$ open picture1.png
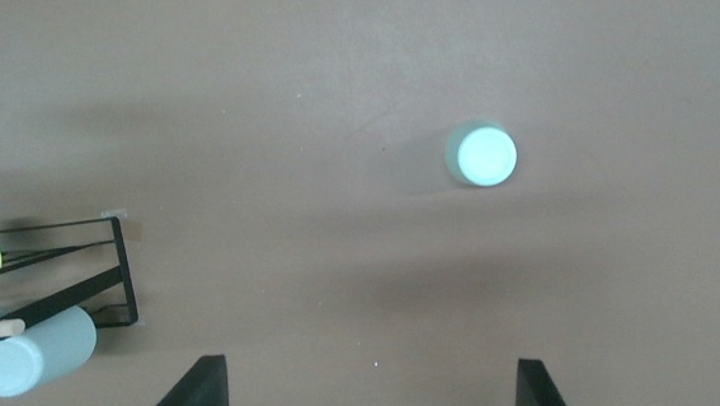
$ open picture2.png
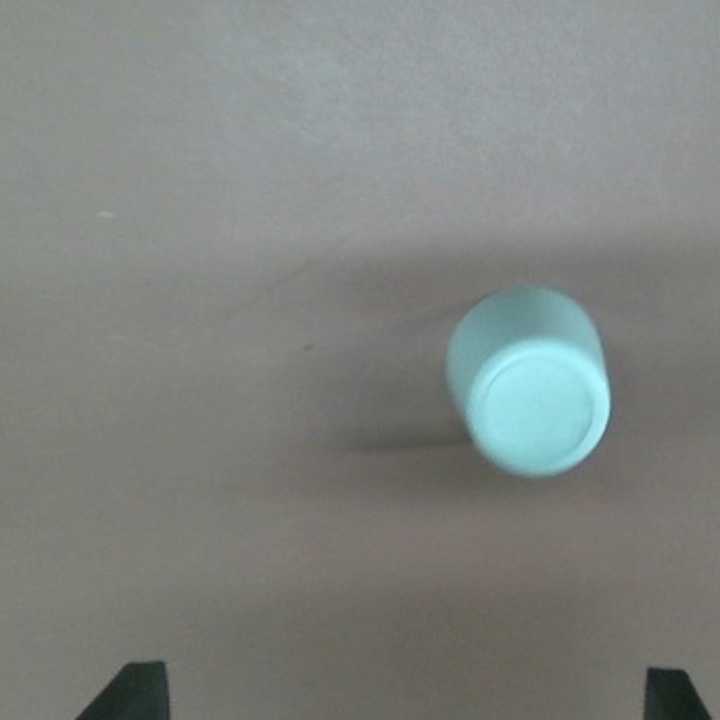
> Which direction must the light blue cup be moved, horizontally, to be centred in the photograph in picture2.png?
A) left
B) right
A)
